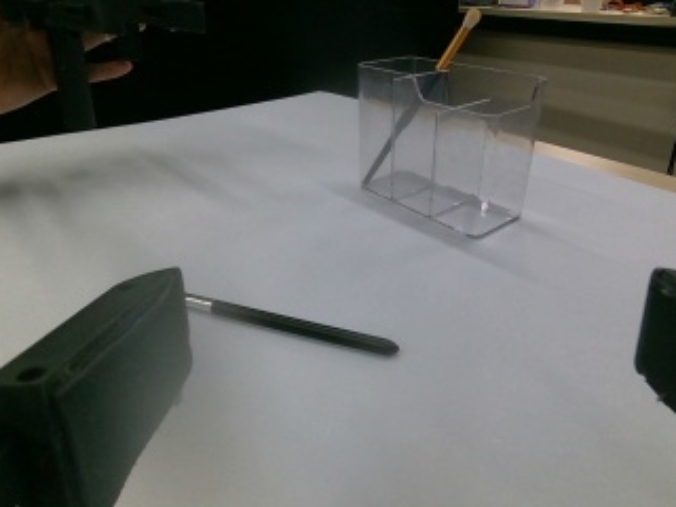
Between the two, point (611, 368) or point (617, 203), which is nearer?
point (611, 368)

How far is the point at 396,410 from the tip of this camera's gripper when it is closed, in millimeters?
100

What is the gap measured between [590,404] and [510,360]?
0.04 meters

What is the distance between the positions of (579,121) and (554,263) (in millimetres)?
1392

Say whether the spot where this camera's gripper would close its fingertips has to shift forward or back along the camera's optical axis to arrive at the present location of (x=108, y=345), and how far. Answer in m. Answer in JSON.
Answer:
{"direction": "back", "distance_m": 0.050}

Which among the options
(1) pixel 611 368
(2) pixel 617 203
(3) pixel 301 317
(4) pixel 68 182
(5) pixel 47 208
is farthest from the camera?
(4) pixel 68 182

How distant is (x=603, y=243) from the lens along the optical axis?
0.30 m

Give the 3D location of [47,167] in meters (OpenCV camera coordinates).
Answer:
(-0.281, -0.083, 0.462)

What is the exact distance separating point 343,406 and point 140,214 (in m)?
0.25

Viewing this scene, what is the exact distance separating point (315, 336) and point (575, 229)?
0.21m

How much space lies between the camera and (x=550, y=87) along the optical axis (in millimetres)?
1469

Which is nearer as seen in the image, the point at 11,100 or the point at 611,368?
the point at 611,368

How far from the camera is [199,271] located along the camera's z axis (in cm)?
29.3

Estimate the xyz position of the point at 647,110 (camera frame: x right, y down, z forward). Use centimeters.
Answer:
(91.1, -42.0, 128.3)

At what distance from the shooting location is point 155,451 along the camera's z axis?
0.603 feet

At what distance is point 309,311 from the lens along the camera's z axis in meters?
0.25

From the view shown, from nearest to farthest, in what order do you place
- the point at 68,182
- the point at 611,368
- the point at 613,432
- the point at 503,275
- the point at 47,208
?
the point at 613,432 < the point at 611,368 < the point at 503,275 < the point at 47,208 < the point at 68,182

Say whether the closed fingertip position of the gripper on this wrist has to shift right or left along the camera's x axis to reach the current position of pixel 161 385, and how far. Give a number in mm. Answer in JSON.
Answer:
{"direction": "left", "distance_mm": 44}

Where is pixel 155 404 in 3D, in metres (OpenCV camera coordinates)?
(-0.028, 0.023, 0.073)

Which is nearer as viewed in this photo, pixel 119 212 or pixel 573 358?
pixel 573 358

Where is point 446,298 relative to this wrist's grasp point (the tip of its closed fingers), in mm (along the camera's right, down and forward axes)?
(46, 17, 146)

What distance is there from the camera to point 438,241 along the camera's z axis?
31.2cm

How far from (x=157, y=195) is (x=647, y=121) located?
56.54 inches

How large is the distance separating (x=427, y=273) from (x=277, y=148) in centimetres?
27.4

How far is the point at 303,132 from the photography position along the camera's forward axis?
54.8cm

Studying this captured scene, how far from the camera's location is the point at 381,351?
0.726 ft

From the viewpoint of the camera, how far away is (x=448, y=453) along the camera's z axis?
0.17 meters
